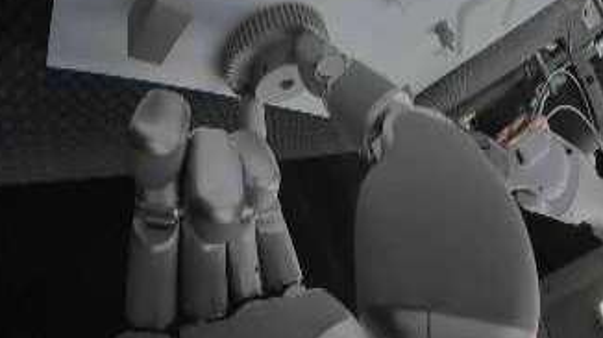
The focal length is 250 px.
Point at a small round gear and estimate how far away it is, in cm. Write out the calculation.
Location: (267, 30)
Edges: (224, 74), (311, 9)
Size in pixels = sqrt((311 - 224)^2 + (74 - 9)^2) = 109 px
Real size ≈ 5.2 cm
Depth = focal length * real size / size in pixels = 250 * 5.2 / 109 = 11.9 cm
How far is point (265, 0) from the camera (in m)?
0.104
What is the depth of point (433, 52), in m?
0.235
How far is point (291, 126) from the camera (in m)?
0.264
